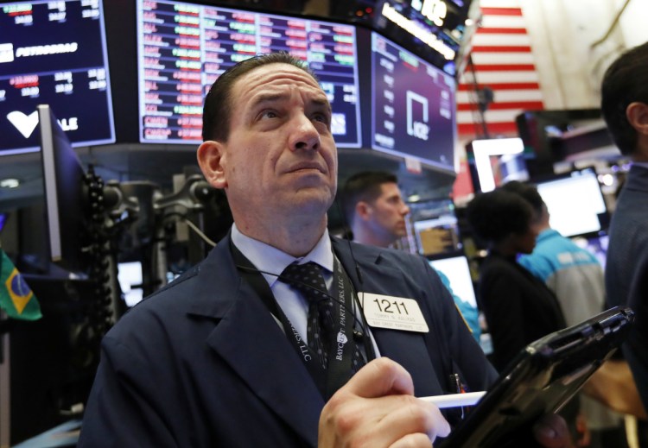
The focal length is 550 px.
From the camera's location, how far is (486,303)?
2736mm

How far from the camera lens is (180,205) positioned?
2141 millimetres

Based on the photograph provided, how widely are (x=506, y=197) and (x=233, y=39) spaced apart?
5.26 feet

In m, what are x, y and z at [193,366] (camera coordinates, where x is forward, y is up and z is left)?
(1.02, -0.26, 0.24)

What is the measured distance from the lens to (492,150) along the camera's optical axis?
190 inches

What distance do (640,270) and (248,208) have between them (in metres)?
1.03

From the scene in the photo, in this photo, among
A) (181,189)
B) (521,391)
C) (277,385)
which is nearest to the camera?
(521,391)

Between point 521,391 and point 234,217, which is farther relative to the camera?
point 234,217

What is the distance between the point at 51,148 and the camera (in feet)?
5.26

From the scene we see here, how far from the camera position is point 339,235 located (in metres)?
3.38

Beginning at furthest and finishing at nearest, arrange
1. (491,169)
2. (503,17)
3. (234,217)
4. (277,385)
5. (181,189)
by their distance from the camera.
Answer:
1. (503,17)
2. (491,169)
3. (181,189)
4. (234,217)
5. (277,385)

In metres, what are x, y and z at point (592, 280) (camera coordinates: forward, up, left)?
(2.93, -0.30, -1.42)

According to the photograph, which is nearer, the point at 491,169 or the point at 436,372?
the point at 436,372

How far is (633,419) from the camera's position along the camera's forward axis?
10.5 feet

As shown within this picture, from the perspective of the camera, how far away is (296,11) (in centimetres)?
279

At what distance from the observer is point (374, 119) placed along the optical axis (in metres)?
3.00

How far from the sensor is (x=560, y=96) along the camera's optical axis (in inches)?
311

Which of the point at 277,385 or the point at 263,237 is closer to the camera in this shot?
the point at 277,385

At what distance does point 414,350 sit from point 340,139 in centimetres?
183

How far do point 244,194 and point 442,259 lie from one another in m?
2.62

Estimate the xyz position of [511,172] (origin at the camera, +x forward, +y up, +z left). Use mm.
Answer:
(5254, 494, -1792)

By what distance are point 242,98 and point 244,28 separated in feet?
4.72

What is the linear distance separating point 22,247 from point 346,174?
1.78m
